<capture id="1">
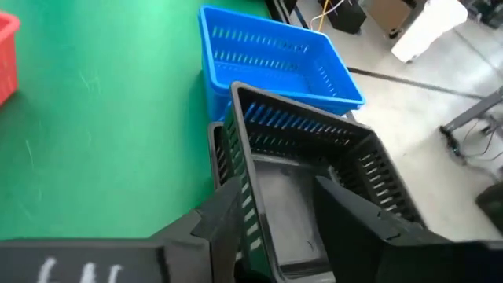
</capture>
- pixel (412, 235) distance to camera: 6 centimetres
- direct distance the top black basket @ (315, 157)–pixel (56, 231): 20 centimetres
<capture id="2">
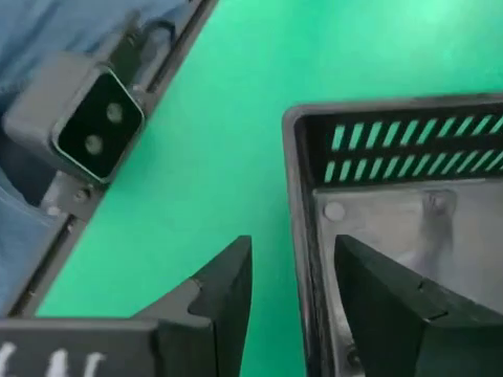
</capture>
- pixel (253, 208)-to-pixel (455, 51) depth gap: 3 centimetres
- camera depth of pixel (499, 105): 11 centimetres
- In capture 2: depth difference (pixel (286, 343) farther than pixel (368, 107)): 4 centimetres
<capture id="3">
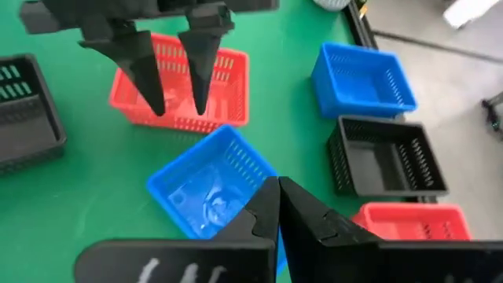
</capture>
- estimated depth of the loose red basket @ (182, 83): 36 centimetres
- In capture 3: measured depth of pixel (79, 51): 33 centimetres
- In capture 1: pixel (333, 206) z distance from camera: 8 centimetres
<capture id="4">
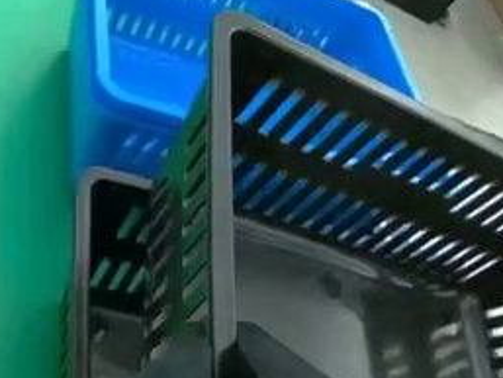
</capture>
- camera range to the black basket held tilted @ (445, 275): 24 centimetres
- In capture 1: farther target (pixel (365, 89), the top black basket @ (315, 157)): pixel (365, 89)
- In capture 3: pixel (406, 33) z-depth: 218 centimetres
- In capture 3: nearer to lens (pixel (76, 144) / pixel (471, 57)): pixel (76, 144)
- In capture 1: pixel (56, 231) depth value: 15 centimetres
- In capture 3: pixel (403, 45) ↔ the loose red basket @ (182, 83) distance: 232 centimetres
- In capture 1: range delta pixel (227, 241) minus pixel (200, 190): -13 centimetres
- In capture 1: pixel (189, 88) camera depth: 26 centimetres
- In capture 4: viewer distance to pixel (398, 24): 269 centimetres
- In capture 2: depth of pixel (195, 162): 18 centimetres
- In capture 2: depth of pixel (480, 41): 20 centimetres
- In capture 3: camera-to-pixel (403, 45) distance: 209 centimetres
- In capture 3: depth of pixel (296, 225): 8 centimetres
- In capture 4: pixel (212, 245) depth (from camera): 11 centimetres
